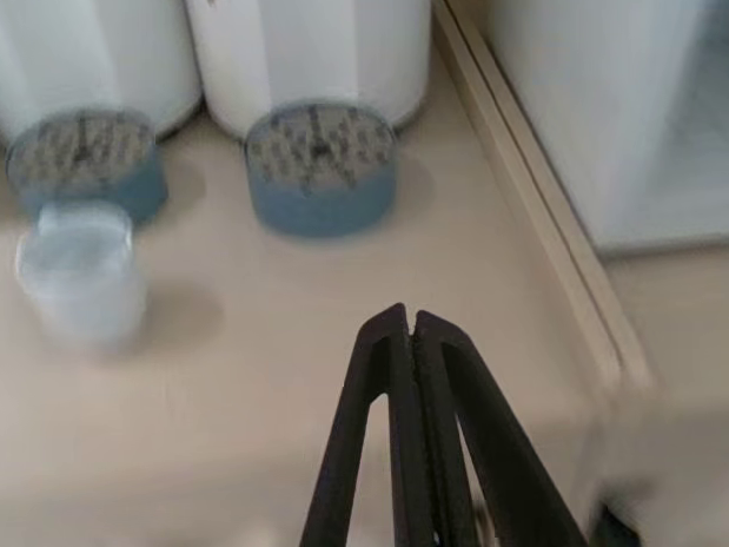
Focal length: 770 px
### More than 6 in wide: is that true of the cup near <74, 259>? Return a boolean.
false

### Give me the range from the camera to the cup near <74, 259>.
About 514 mm from the camera.

